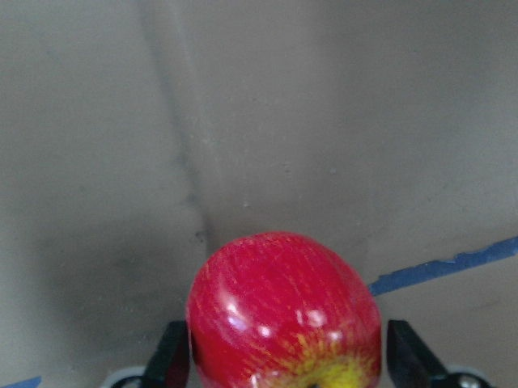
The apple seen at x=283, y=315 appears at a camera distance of 12.4 cm.
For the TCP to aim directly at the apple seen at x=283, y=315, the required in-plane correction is 0.5 cm left and 2.1 cm up.
